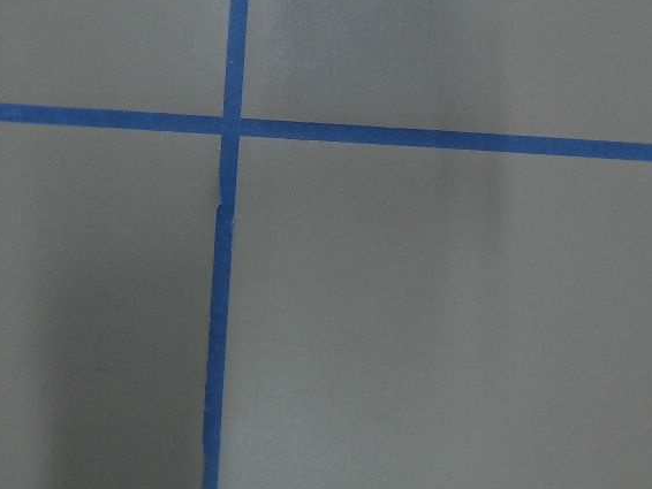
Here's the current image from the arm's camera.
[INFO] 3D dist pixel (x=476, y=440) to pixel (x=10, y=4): 14.9 inches
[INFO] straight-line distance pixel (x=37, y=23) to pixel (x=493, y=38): 10.6 inches
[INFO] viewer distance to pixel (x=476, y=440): 12.7 inches
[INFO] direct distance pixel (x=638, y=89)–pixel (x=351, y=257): 8.0 inches
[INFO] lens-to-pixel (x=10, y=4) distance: 12.1 inches
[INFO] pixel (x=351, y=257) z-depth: 12.5 inches
